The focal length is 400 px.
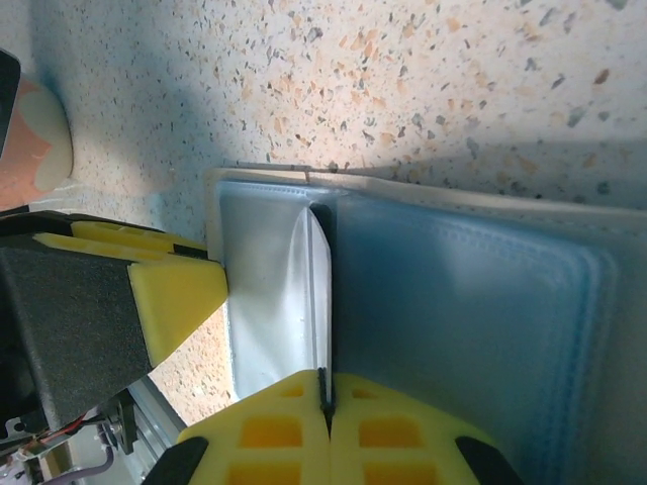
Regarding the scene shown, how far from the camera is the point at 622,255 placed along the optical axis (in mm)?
68

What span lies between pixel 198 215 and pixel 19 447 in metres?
0.345

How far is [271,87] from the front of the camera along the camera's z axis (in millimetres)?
126

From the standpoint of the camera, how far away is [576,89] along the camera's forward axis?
0.069m

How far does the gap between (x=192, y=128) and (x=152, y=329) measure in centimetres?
8.9

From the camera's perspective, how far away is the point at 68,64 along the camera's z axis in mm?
276

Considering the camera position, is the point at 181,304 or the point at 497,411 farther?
the point at 181,304

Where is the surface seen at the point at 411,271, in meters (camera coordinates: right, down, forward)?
(0.021, 0.006, 0.097)

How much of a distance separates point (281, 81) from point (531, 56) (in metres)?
0.074

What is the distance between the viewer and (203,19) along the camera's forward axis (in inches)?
5.75

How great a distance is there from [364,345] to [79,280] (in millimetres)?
86

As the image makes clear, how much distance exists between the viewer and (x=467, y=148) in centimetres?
8.5

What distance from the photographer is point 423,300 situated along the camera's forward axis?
9.6 centimetres

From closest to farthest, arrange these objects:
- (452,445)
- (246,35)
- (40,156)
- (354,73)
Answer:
1. (452,445)
2. (354,73)
3. (246,35)
4. (40,156)

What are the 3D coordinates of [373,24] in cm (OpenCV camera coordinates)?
(1.2, -5.4, 9.5)

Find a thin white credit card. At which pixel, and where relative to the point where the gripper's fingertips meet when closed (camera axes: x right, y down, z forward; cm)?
(317, 293), offset (-0.4, -2.0, 2.7)

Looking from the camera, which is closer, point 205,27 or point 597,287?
point 597,287

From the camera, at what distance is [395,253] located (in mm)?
100
